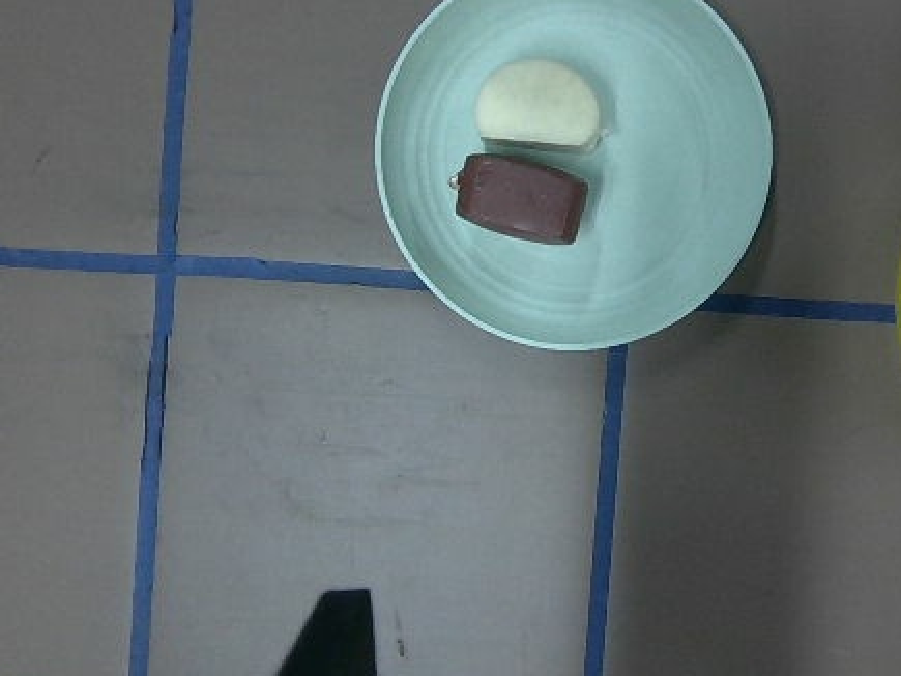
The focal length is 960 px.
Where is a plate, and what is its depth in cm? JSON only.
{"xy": [678, 169], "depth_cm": 50.9}
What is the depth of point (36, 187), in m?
0.51
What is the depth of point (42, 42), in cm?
51.1
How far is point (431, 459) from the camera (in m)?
0.51
